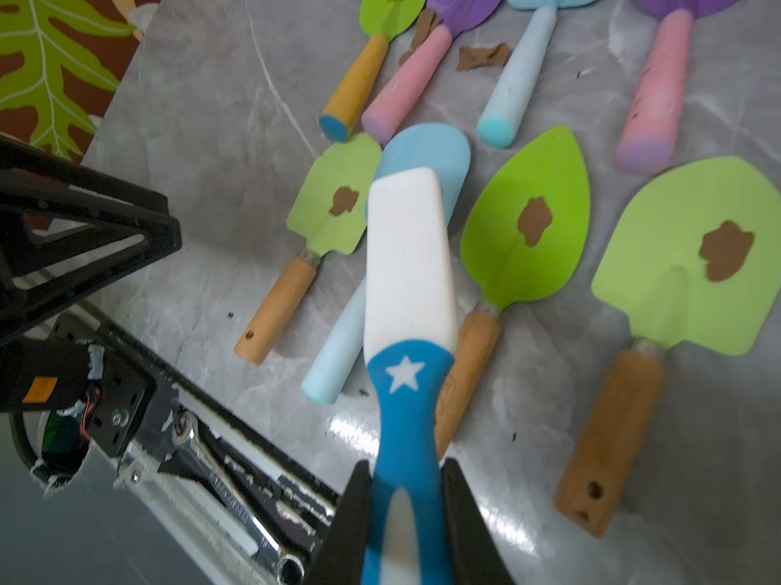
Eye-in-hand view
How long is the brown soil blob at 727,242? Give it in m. 0.031 m
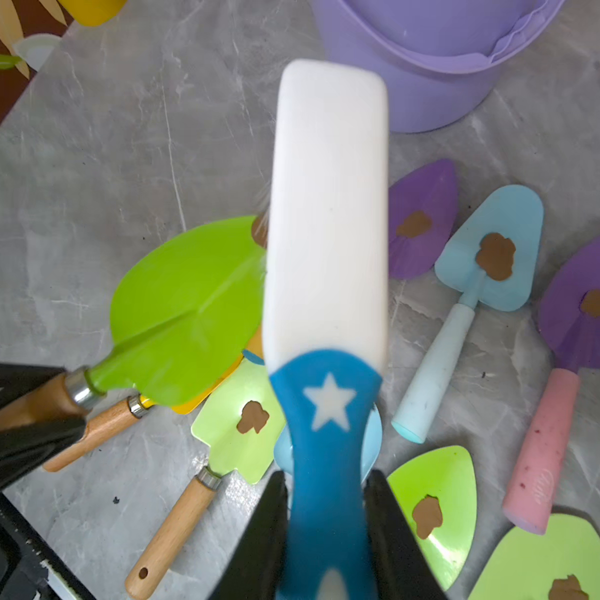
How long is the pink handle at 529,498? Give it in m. 0.102 m
